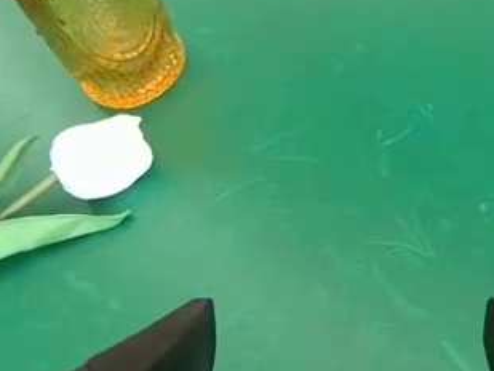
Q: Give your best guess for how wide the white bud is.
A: ~4.7 cm
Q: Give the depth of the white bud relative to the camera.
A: ~24.6 cm
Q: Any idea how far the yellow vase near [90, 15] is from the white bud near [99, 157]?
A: ~6.4 cm
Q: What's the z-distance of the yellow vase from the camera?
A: ~23.2 cm
